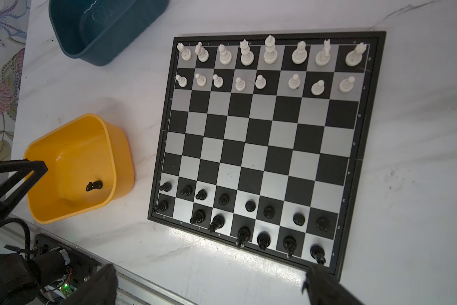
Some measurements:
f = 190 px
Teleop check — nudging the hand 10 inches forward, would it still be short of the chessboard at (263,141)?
nope
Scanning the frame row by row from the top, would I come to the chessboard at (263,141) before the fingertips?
yep
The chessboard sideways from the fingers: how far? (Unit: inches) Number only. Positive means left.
-3
